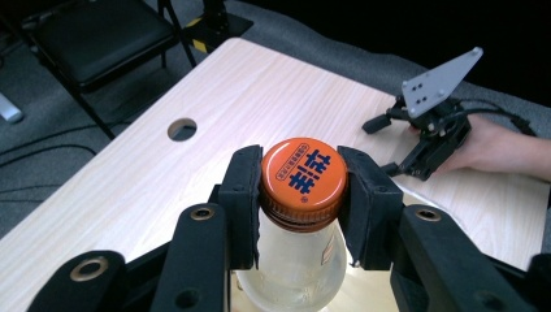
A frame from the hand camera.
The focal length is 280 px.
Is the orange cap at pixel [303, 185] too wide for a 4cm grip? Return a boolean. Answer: false
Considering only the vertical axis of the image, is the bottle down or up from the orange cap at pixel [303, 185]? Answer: down
